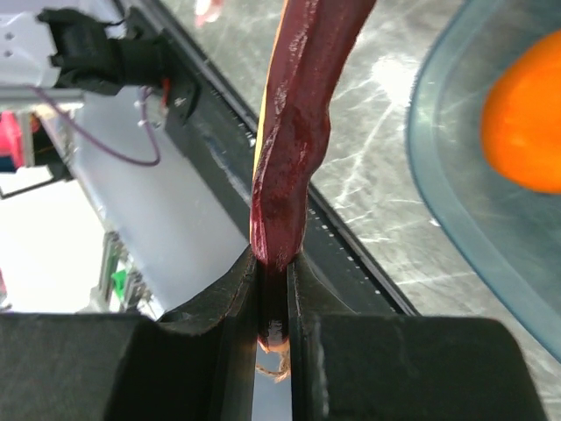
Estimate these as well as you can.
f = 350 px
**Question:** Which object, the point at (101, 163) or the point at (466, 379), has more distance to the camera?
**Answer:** the point at (101, 163)

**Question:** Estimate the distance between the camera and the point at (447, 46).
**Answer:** 6.9 inches

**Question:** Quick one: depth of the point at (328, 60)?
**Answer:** 3.9 inches

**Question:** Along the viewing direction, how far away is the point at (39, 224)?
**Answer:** 79.9 inches

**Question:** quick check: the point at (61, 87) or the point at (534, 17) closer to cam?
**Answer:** the point at (534, 17)

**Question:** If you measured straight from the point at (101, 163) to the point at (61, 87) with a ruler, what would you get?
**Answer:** 15.7 inches

